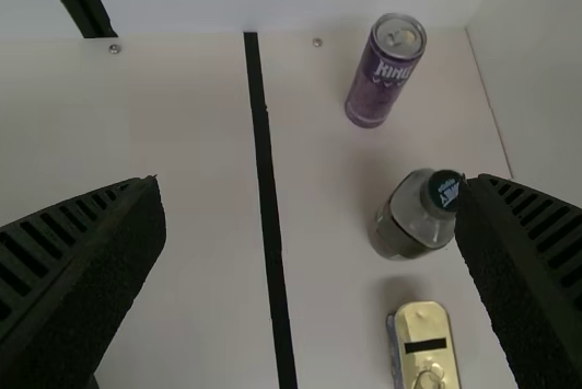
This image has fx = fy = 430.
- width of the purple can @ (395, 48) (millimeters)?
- 52 mm, roughly.
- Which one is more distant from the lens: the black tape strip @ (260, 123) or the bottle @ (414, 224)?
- The black tape strip is farther.
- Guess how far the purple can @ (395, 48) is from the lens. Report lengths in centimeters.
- Depth: 41.3 cm.
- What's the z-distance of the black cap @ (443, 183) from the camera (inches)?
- It's 13.8 in away.
